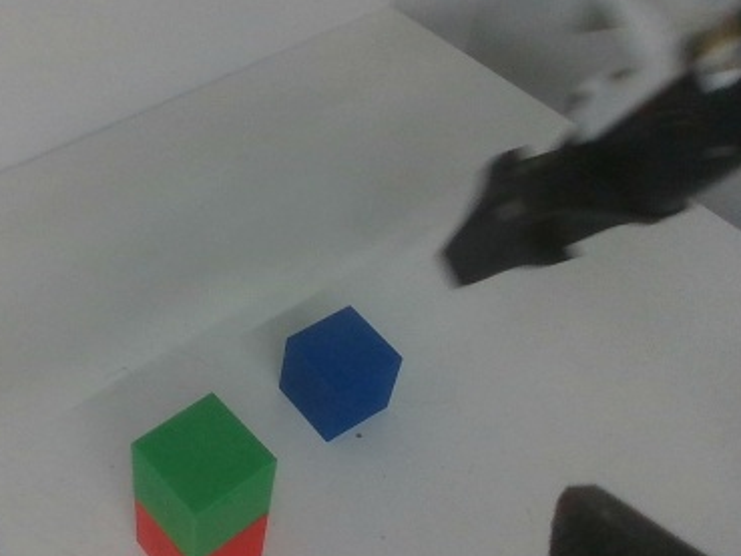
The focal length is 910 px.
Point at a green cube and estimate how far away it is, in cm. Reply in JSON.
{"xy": [205, 462], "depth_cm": 41.6}
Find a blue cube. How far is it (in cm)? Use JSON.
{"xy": [344, 362], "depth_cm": 52.7}
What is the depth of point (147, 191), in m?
0.689
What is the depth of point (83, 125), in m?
0.724
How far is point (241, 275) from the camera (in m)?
0.638
